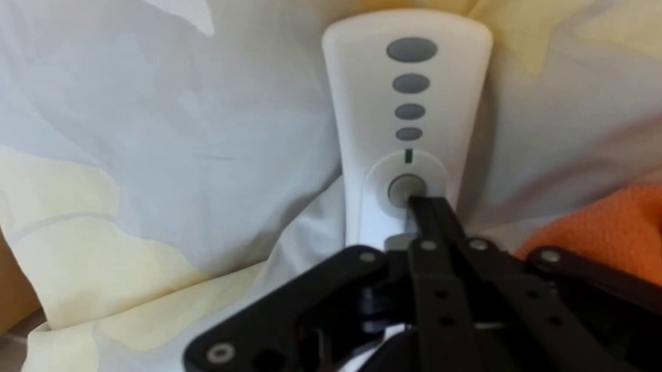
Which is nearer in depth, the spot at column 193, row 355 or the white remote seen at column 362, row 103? The spot at column 193, row 355 is the nearer one.
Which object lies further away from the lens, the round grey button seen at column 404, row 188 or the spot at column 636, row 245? The round grey button seen at column 404, row 188, it's more distant.
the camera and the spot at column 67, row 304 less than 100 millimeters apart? no
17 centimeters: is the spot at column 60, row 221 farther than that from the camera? yes
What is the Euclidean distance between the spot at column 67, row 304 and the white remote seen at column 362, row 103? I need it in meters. approx 0.228 meters
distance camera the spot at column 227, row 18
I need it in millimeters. Depth: 162 millimeters.
